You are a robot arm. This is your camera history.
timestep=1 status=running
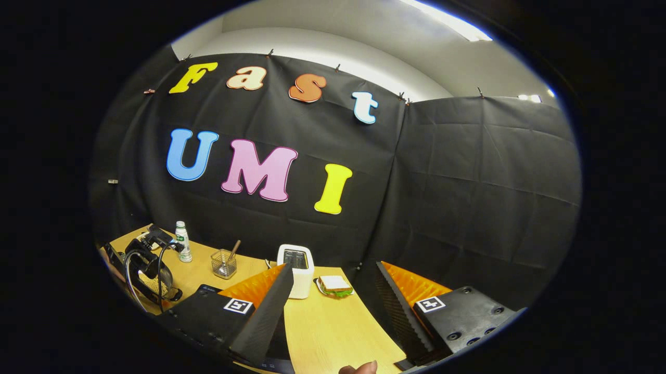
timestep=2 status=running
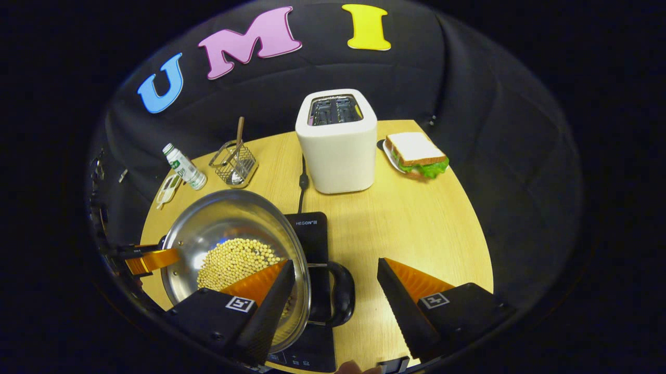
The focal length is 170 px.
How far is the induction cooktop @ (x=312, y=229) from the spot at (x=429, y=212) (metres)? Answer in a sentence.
The distance of the induction cooktop @ (x=312, y=229) from the spot at (x=429, y=212) is about 0.217 m.

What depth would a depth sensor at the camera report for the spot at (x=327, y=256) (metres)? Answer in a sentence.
The camera sees the spot at (x=327, y=256) at a depth of 0.220 m.

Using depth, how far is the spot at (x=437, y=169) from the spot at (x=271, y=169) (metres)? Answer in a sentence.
In the real scene, the spot at (x=437, y=169) and the spot at (x=271, y=169) are separated by 0.408 m, point to point.

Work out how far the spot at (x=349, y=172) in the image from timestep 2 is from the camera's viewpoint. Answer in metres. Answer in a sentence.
The z-distance from the camera to the spot at (x=349, y=172) in the image from timestep 2 is 0.281 m.

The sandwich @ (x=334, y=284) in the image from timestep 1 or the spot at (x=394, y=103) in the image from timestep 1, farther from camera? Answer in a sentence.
Of the sandwich @ (x=334, y=284) in the image from timestep 1 and the spot at (x=394, y=103) in the image from timestep 1, the one sitting further away is the spot at (x=394, y=103) in the image from timestep 1.

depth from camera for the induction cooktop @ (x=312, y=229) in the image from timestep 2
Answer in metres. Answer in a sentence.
Looking through the camera, the induction cooktop @ (x=312, y=229) in the image from timestep 2 is about 0.249 m away.

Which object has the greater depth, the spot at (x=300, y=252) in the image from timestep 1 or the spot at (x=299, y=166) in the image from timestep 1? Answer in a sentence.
Of the spot at (x=300, y=252) in the image from timestep 1 and the spot at (x=299, y=166) in the image from timestep 1, the one farther from the camera is the spot at (x=299, y=166) in the image from timestep 1.

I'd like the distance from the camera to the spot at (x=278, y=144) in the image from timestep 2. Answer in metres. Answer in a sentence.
The spot at (x=278, y=144) in the image from timestep 2 is at a depth of 0.512 m.

